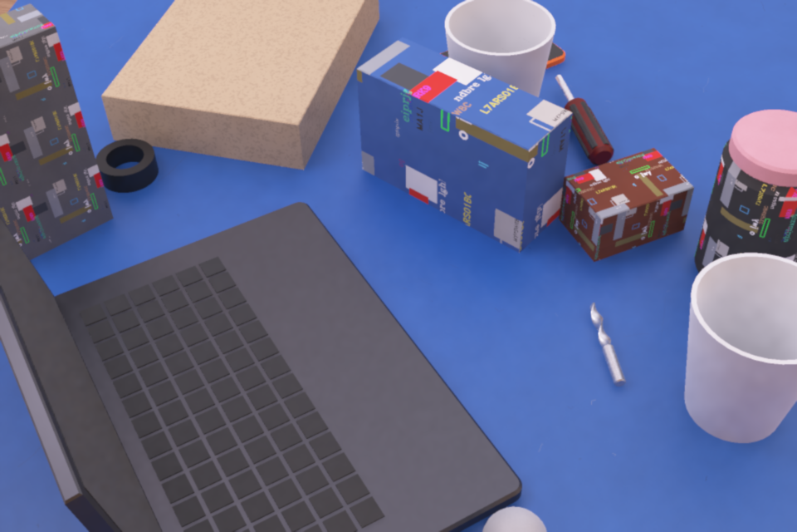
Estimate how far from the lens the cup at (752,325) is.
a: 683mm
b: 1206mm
a

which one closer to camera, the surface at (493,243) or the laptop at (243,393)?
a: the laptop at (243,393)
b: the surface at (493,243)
a

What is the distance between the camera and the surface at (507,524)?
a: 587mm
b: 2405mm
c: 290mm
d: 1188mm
a

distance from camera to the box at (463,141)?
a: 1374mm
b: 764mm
b

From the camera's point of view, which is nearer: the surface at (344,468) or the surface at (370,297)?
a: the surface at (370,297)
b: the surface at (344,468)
b

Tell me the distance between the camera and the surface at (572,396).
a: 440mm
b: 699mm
b

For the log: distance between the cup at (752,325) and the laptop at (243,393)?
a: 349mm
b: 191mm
a

